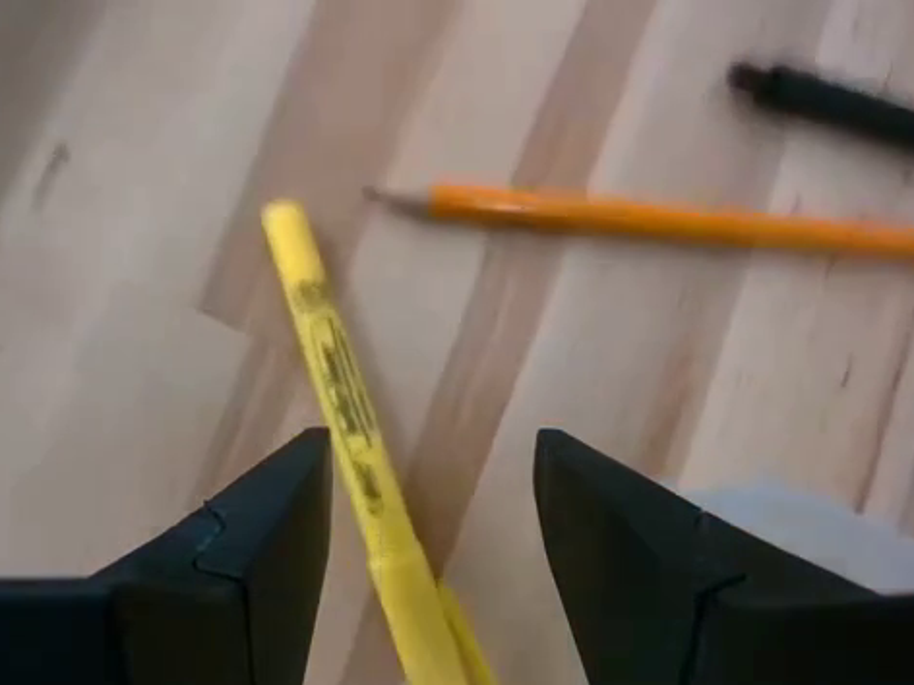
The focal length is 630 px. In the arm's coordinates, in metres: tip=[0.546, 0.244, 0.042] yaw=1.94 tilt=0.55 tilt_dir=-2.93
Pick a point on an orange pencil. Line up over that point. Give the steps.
Orange pencil: at (479, 204)
Spot straight below the gripper: (420, 466)
Gap right in the picture ≈ 0.014 m
Gap up in the picture ≈ 0.058 m
Picture right, in the arm's axes = (cos(yaw), sin(yaw)) = (cos(1.94), sin(1.94)) = (-0.361, 0.933)
Picture up, in the arm's axes = (-sin(yaw), cos(yaw)) = (-0.933, -0.361)
Move = gap right · picture right + gap up · picture up = 0.014 · (-0.361, 0.933) + 0.058 · (-0.933, -0.361) = (-0.059, -0.008) m
Target = tip + move = (0.546, 0.244) + (-0.059, -0.008) = (0.487, 0.236) m
Distance to move = √((-0.059)² + (-0.008)²) = 0.060 m
Lined up already (within 0.02 m)? 0.060 ≥ 0.02, so no
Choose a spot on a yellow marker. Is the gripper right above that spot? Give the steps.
Yellow marker: at (285, 219)
Spot straight below the gripper: (420, 466)
Gap right in the picture ≈ -0.030 m
Gap up in the picture ≈ 0.051 m
Picture right, in the arm's axes = (cos(yaw), sin(yaw)) = (cos(1.94), sin(1.94)) = (-0.361, 0.933)
Picture up, in the arm's axes = (-sin(yaw), cos(yaw)) = (-0.933, -0.361)
Move = gap right · picture right + gap up · picture up = -0.030 · (-0.361, 0.933) + 0.051 · (-0.933, -0.361) = (-0.037, -0.046) m
Target = tip + move = (0.546, 0.244) + (-0.037, -0.046) = (0.509, 0.198) m
Distance to move = √((-0.037)² + (-0.046)²) = 0.059 m
Lined up (within 0.02 m)? 0.059 ≥ 0.02, so no
